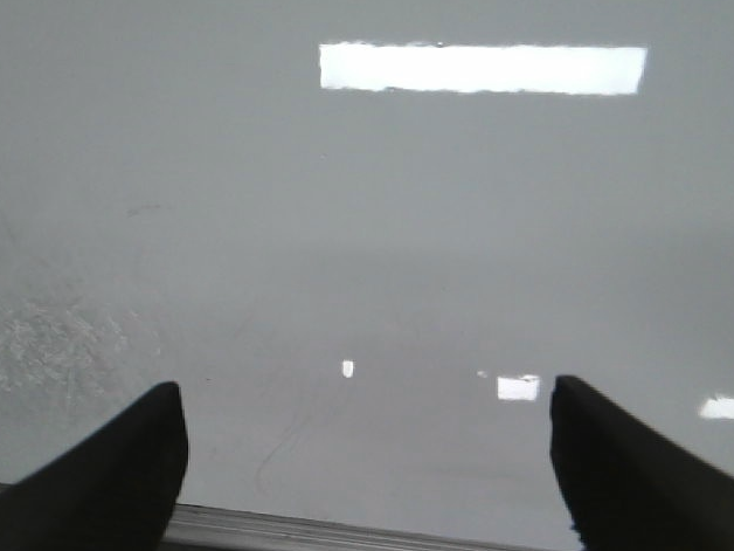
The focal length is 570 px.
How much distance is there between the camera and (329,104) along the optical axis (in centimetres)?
33.1

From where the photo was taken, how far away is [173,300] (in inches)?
13.15

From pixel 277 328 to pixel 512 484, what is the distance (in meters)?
0.152

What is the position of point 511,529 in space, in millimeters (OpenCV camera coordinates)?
(76, 133, 305)

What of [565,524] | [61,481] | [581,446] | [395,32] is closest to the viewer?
[61,481]

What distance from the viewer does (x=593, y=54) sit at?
317 mm

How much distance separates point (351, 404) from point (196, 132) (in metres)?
0.181

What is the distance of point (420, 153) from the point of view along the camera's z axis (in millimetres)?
325

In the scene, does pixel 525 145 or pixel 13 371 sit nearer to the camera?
pixel 525 145

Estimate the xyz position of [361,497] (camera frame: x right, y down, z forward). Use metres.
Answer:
(-0.003, 0.120, 0.315)

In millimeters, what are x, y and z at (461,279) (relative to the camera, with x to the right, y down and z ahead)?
(52, 2, 318)

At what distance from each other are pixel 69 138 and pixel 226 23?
11.6 centimetres

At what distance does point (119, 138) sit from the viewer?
0.342 meters

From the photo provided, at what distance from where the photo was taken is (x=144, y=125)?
0.341m

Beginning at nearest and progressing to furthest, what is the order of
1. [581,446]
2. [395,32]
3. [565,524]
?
[581,446] → [565,524] → [395,32]

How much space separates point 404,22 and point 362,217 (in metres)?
0.115

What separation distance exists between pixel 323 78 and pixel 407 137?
61 mm

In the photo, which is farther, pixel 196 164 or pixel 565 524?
pixel 196 164

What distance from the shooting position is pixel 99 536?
8.4 centimetres

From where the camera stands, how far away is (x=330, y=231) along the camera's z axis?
0.327 metres

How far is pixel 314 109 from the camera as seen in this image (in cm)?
33.2

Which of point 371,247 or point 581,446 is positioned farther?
point 371,247

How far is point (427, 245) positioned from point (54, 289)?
8.69 inches
